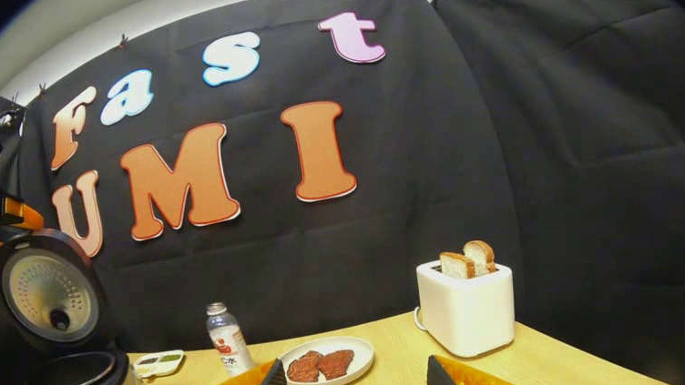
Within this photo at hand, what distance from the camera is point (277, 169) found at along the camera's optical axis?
29.20 inches

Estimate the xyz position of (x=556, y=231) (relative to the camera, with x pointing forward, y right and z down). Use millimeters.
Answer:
(622, 567, 96)

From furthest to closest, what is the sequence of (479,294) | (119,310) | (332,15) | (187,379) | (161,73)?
(332,15)
(161,73)
(119,310)
(187,379)
(479,294)

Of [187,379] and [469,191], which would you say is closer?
[187,379]

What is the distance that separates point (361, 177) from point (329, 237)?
0.20m

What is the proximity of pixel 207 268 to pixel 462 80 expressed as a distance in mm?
993

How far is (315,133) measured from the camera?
30.14 inches

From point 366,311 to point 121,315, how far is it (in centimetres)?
78.4

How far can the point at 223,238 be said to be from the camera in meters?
0.71

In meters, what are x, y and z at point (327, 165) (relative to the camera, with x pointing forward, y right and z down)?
(0.760, -0.039, -0.081)

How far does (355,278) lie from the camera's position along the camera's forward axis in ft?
2.42

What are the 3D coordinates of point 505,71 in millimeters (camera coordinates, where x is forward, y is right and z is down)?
(737, 490, -448)

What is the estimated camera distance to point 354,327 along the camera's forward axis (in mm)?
660

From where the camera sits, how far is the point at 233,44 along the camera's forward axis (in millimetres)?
779

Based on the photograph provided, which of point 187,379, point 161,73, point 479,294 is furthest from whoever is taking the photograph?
point 161,73

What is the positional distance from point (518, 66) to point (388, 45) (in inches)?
16.30

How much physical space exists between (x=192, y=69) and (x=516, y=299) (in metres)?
1.29

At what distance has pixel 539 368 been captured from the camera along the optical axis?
28.4cm

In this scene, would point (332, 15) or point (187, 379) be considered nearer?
point (187, 379)

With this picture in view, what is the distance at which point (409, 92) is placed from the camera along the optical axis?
32.08 inches

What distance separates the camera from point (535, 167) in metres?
0.69

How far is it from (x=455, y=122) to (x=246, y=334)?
0.92 meters
